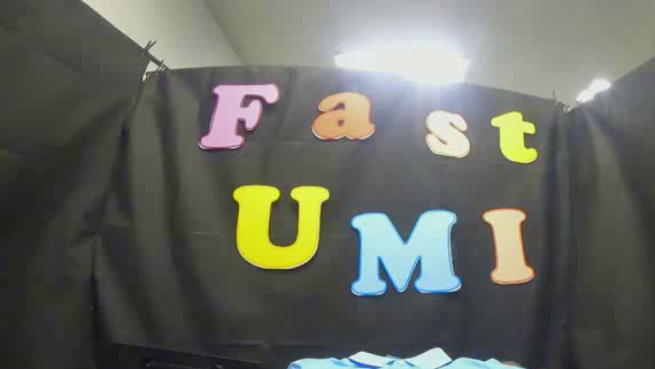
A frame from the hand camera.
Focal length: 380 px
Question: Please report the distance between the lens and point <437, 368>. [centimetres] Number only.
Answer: 47.3

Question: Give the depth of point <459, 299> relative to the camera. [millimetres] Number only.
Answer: 1089

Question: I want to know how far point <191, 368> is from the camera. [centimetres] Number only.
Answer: 58.4

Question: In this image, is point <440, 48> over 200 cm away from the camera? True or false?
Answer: True.

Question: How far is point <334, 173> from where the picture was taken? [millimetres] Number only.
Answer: 1334

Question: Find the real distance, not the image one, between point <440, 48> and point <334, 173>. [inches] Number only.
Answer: 83.1

